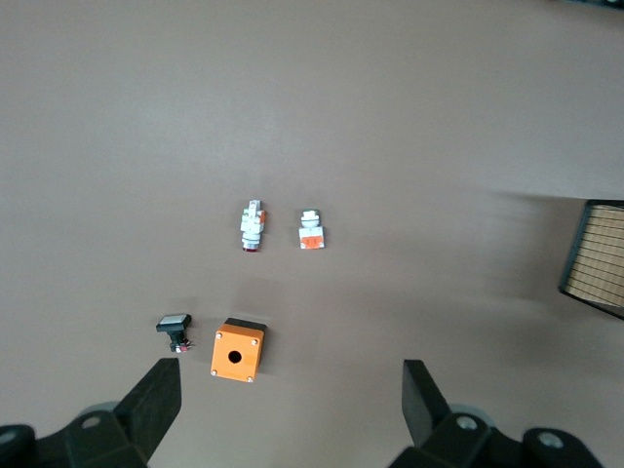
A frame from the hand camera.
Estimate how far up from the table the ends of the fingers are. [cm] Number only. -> 47.7
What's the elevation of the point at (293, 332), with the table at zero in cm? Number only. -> 0.0
